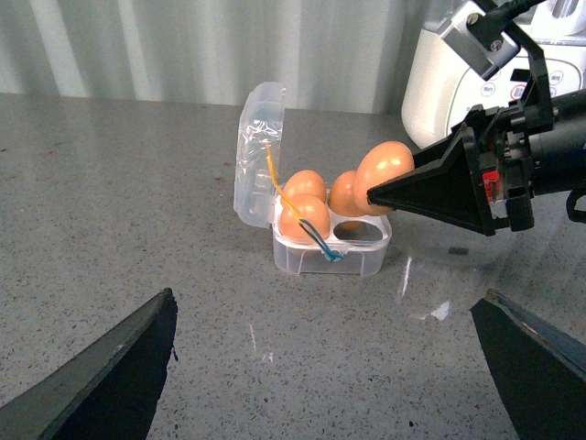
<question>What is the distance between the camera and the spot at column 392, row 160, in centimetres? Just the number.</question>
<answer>25.3</answer>
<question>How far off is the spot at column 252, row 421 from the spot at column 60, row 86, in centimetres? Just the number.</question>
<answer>78.6</answer>
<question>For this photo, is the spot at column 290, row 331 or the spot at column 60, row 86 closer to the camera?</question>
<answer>spot at column 290, row 331</answer>
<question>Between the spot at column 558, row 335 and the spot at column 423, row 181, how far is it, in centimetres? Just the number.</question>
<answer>16.6</answer>
